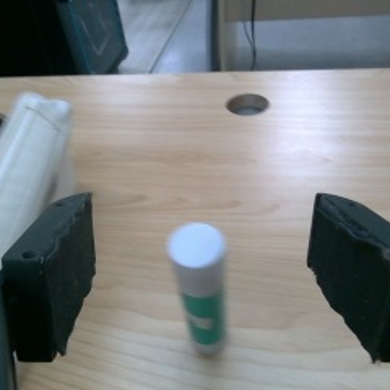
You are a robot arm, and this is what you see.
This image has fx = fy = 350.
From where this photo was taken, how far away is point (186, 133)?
387 mm
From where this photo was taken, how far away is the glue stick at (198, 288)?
162 mm
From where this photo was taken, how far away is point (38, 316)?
68 mm
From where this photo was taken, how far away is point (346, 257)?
84 mm
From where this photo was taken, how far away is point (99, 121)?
425 mm
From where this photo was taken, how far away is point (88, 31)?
1602 mm
